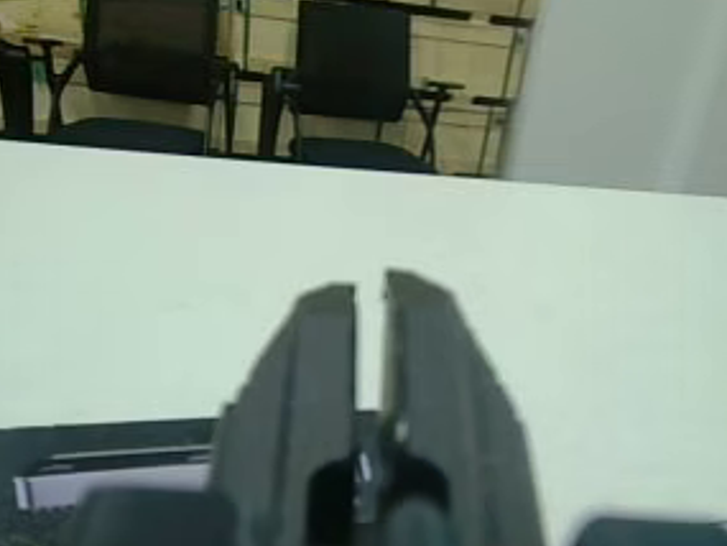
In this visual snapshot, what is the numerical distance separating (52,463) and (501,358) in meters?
0.21

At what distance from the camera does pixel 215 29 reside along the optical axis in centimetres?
258.6

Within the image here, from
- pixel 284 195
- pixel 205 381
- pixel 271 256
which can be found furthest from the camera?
pixel 284 195

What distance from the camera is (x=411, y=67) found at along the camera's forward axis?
285.6cm

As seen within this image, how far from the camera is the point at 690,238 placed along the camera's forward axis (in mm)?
592

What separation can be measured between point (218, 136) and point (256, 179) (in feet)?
7.30

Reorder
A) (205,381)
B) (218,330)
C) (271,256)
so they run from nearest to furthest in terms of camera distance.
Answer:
1. (205,381)
2. (218,330)
3. (271,256)

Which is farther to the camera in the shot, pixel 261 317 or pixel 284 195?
pixel 284 195

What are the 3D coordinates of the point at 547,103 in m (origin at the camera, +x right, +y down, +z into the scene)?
(0.649, -0.593, 2.758)

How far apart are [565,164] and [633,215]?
7.403ft

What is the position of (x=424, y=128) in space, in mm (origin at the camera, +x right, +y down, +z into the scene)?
(226, -527, 2871)

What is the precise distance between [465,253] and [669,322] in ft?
0.43

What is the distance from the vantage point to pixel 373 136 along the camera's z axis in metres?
2.80

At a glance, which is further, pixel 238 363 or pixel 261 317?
pixel 261 317

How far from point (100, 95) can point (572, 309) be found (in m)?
2.55

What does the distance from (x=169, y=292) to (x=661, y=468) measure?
23.2cm

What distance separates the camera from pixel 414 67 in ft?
9.40

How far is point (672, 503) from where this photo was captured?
23.8cm

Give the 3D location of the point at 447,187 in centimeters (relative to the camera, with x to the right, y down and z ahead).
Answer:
(7.3, -7.3, 66.7)

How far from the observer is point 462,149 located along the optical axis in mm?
2966

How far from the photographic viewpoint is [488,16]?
2.85m

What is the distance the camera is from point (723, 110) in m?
2.76

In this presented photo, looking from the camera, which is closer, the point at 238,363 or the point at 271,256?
the point at 238,363
